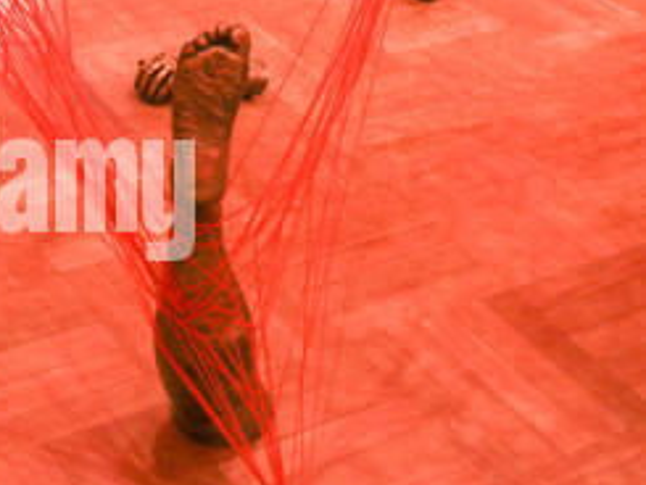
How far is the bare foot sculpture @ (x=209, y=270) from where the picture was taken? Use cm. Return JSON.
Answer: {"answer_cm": 225.3}
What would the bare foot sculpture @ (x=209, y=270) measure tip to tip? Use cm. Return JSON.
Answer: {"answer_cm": 47.0}
